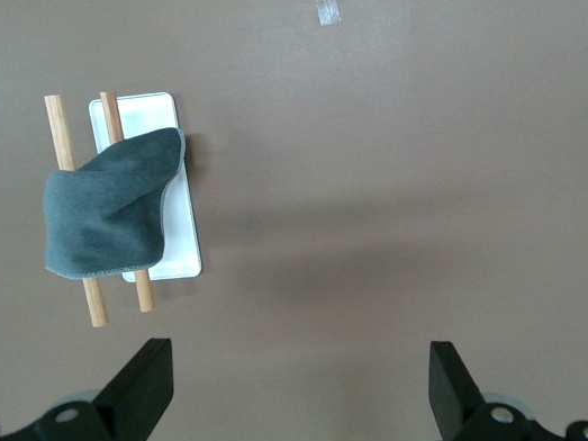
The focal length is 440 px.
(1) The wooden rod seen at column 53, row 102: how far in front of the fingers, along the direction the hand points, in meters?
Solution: 0.263 m
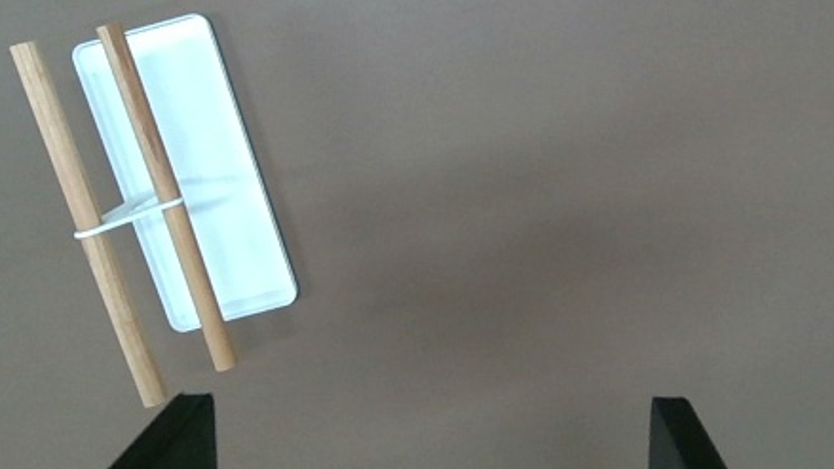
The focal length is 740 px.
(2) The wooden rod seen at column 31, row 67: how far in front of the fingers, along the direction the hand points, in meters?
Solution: 0.276 m
